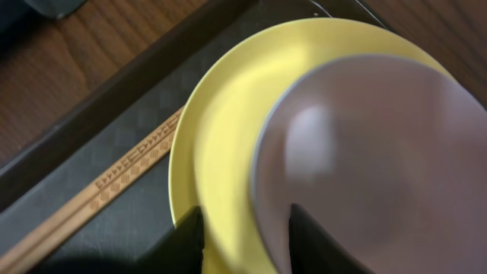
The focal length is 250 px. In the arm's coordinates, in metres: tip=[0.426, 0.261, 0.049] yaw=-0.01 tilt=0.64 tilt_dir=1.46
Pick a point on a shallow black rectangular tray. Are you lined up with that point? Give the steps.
Shallow black rectangular tray: pixel (144, 93)
Where the gripper would land if it went straight down: (234, 213)
Error right in the picture ≈ -0.057 m
Error up in the picture ≈ 0.071 m
Picture right, in the arm's axes = (cos(yaw), sin(yaw)) = (cos(-0.01), sin(-0.01)) = (1.000, -0.010)
Picture up, in the arm's axes = (-sin(yaw), cos(yaw)) = (0.010, 1.000)
Move = error right * picture right + error up * picture up = -0.057 * (1.000, -0.010) + 0.071 * (0.010, 1.000) = (-0.056, 0.072) m
Target = tip + move = (0.426, 0.261) + (-0.056, 0.072) = (0.370, 0.333) m
Distance to move = sqrt((-0.056)^2 + 0.072^2) = 0.091 m
Lined up (within 0.02 m)? 0.091 >= 0.02, so no
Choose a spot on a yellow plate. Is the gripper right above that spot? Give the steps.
Yellow plate: pixel (240, 87)
Where the gripper would land if it went straight down: (234, 213)
Error right in the picture ≈ 0.002 m
Error up in the picture ≈ 0.075 m
Picture right, in the arm's axes = (cos(yaw), sin(yaw)) = (cos(-0.01), sin(-0.01)) = (1.000, -0.010)
Picture up, in the arm's axes = (-sin(yaw), cos(yaw)) = (0.010, 1.000)
Move = error right * picture right + error up * picture up = 0.002 * (1.000, -0.010) + 0.075 * (0.010, 1.000) = (0.003, 0.075) m
Target = tip + move = (0.426, 0.261) + (0.003, 0.075) = (0.429, 0.336) m
Distance to move = sqrt(0.003^2 + 0.075^2) = 0.075 m
Lined up (within 0.02 m)? 0.075 >= 0.02, so no
